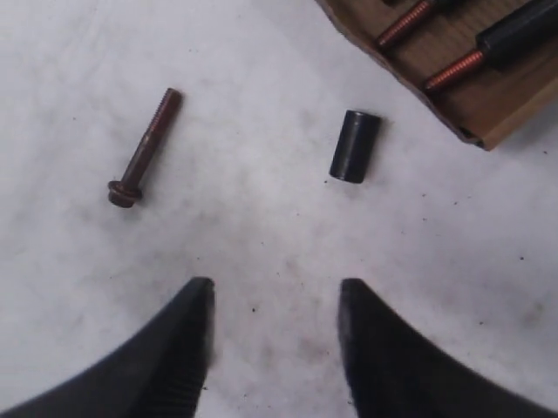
The spot at pixel (130, 328): how much farther than the spot at pixel (170, 340)?
Answer: It's 200 mm deeper.
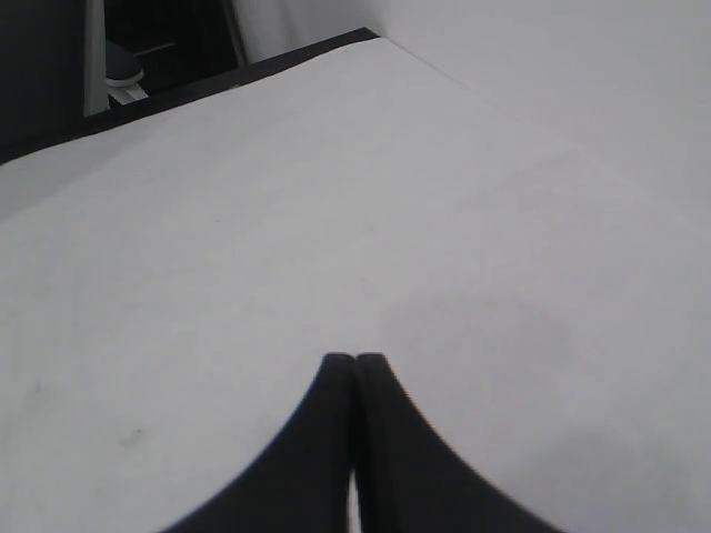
The spot at pixel (113, 258): how much farther than the spot at pixel (353, 455)?
Answer: It's 263 mm deeper.
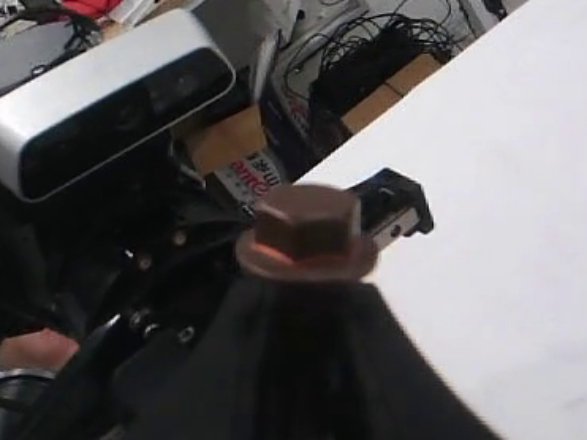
The spot at pixel (334, 98): how much farther than the spot at pixel (489, 184)?
Answer: It's 1459 mm deeper.
